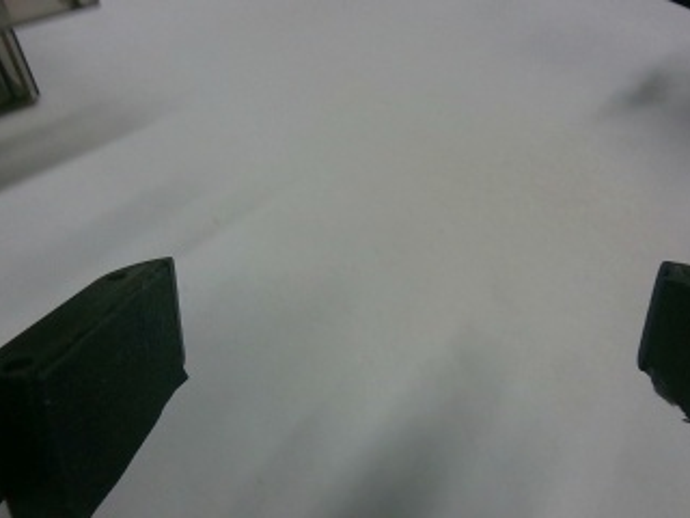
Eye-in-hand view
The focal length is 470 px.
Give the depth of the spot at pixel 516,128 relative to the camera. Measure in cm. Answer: 25.9 cm.
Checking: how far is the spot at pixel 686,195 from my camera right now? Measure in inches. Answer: 9.6 in.
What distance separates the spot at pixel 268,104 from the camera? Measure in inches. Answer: 9.3 in.
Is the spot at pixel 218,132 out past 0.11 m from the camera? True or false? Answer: True.
